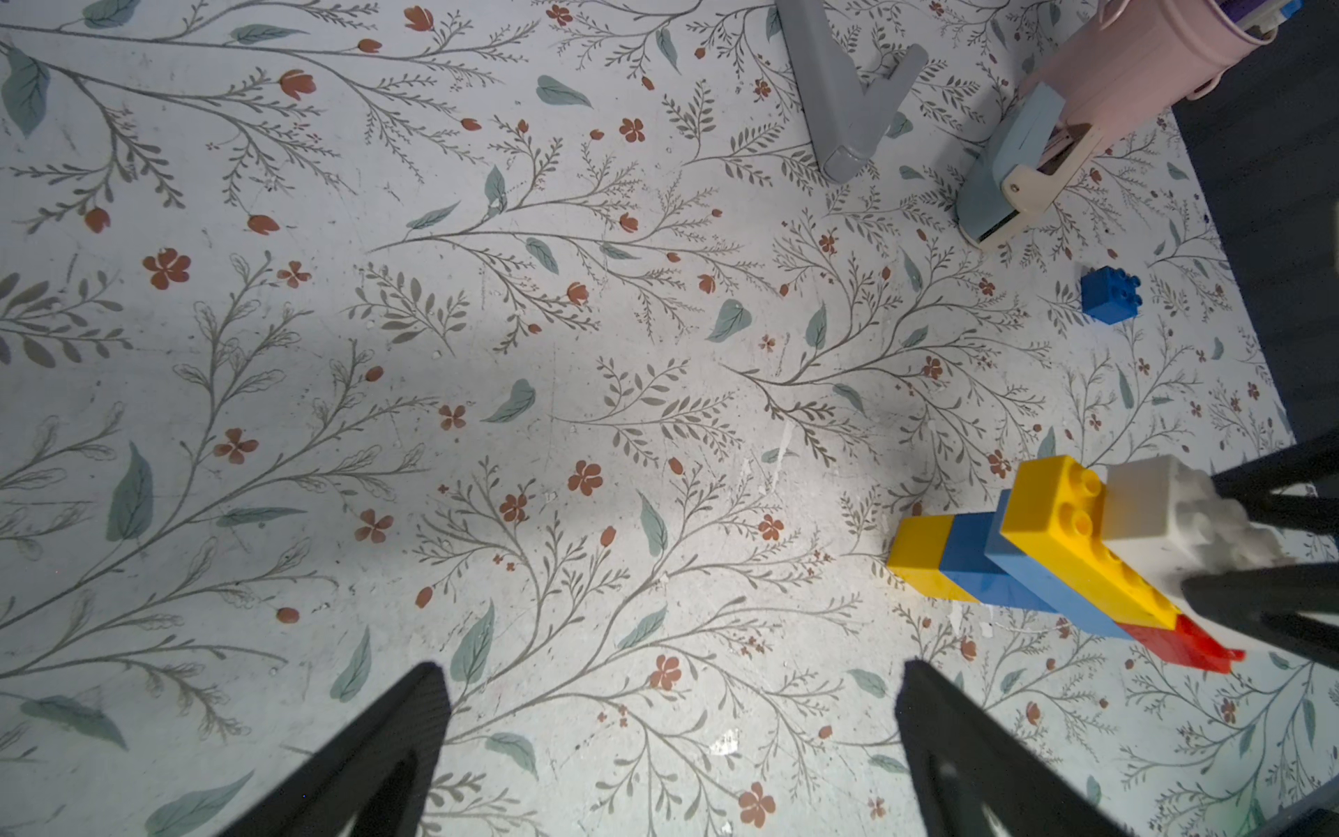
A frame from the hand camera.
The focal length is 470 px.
Which is more compact in actual size, the blue building block near (1113, 300) or the light-blue stapler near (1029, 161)?
Answer: blue building block
Camera-relative depth: does the blue building block near (1113, 300) move closer or farther to get to the blue brick near (964, 562)?
Answer: closer
If the robot picked up the light-blue stapler, which way would it have to carry it in the image to reach the yellow oblong brick near (923, 533), down or up?
Answer: down
Which way in the image, up or down, should the robot move the light-blue stapler to put it at the blue building block near (1113, 300)?
Answer: down
What displacement of the blue brick near (964, 562), in camera-frame left/right, up/down and forward/back, would make it coincide with the yellow oblong brick near (923, 533)? (Unit: inches)
Answer: left 0.1, up 0.2 and forward 1.3
Looking at the light-blue stapler, would the blue brick near (964, 562) have to come closer to the camera or go farther from it to end up there?
Answer: farther
Right or left: which way would the light-blue stapler need to move to be horizontally centred in the frame?
Answer: left
